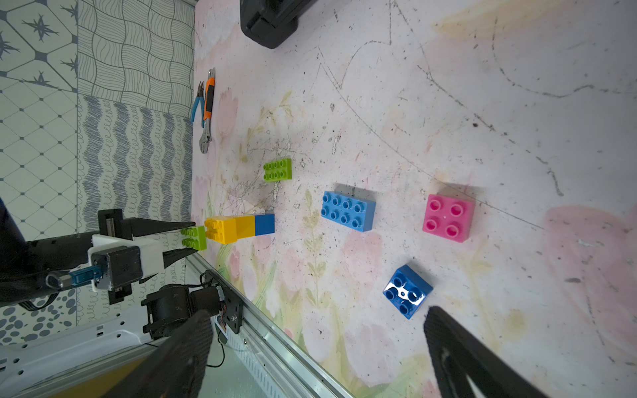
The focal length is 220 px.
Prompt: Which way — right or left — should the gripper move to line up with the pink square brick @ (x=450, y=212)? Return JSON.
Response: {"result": "right"}

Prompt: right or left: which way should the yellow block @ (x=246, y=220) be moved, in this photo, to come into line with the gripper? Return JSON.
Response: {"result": "right"}

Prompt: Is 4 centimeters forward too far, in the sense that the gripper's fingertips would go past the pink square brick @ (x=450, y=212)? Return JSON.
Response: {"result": false}

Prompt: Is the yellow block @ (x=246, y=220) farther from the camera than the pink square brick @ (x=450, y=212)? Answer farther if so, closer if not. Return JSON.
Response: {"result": "farther"}

